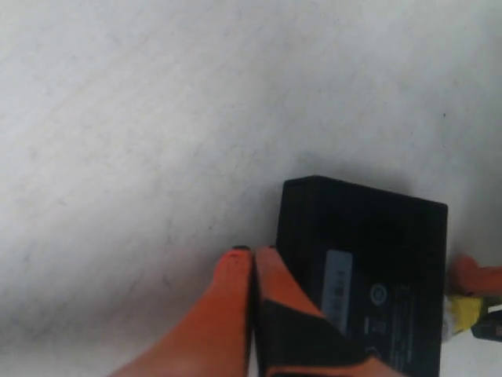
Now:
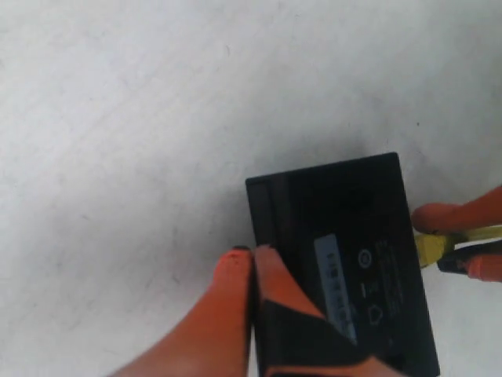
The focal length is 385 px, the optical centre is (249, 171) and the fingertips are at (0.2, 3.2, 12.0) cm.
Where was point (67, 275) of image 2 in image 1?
[36, 272]
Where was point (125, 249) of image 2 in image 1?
[109, 243]
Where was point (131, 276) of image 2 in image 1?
[113, 276]
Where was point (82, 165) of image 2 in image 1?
[60, 138]
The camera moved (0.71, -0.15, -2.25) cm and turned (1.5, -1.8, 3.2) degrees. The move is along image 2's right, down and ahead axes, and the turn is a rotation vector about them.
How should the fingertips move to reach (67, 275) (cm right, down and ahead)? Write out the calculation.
In image 1: (36, 272)
Lens distortion: small
Without the rotation = (36, 272) rotated by (-1.5, 1.8, -3.2) degrees = (56, 292)
Disparity in y = 292 - 275 = 17 px
Pixels from centre = 292 - 171 = 121 px
Depth = (focal length · move down - pixels from centre · move ahead) / disparity = (385 · (-0.15) - 121 · (-2.25)) / 17 = (-57.75 - (-272.25)) / 17 = 214.5 / 17 = 12.6 cm
Right of the camera = (x - centre x) · depth / focal length = (67 - 249) · 12.6 / 385 = -6.0 cm
Down from the camera = (y - centre y) · depth / focal length = (275 - 171) · 12.6 / 385 = 3.4 cm
Offset = (right, down, depth) - fingertips = (-6.0, 3.4, 12.6) - (0.2, 3.2, 12.0) = (-6.2, 0.2, 0.6) cm
Between the fingers? no
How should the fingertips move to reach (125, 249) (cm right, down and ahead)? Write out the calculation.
In image 1: (109, 243)
Lens distortion: small
Without the rotation = (109, 243) rotated by (-1.5, 1.8, -3.2) degrees = (126, 260)
Disparity in y = 260 - 249 = 11 px
Pixels from centre = 260 - 171 = 89 px
Depth = (focal length · move down - pixels from centre · move ahead) / disparity = (385 · (-0.15) - 89 · (-2.25)) / 11 = (-57.75 - (-200.25)) / 11 = 142.5 / 11 = 13.0 cm
Right of the camera = (x - centre x) · depth / focal length = (125 - 249) · 13.0 / 385 = -4.2 cm
Down from the camera = (y - centre y) · depth / focal length = (249 - 171) · 13.0 / 385 = 2.6 cm
Offset = (right, down, depth) - fingertips = (-4.2, 2.6, 13.0) - (0.2, 3.2, 12.0) = (-4.4, -0.6, 1.0) cm
Between the fingers? maybe
